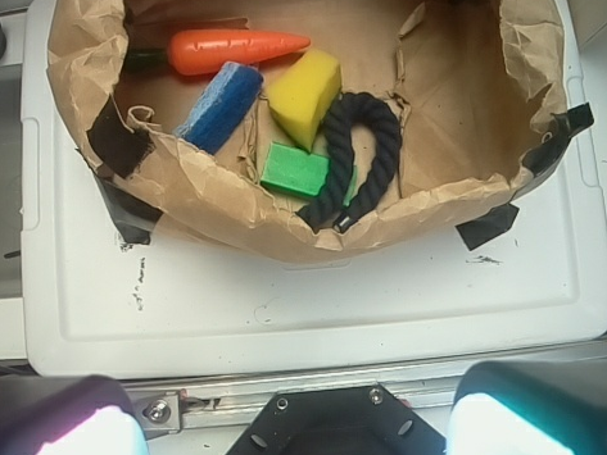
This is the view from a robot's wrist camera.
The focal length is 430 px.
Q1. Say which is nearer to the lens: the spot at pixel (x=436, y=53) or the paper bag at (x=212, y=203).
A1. That would be the paper bag at (x=212, y=203).

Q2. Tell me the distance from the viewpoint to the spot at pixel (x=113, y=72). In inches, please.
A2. Estimated at 7.5 inches.

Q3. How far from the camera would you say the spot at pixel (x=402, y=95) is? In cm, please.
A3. I'd say 30.3 centimeters.

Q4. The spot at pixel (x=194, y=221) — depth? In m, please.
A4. 0.190 meters from the camera.

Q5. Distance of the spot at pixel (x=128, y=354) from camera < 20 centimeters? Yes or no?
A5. No.

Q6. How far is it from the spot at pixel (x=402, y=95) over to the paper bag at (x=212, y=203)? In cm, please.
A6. Roughly 18.6 centimeters in a straight line.

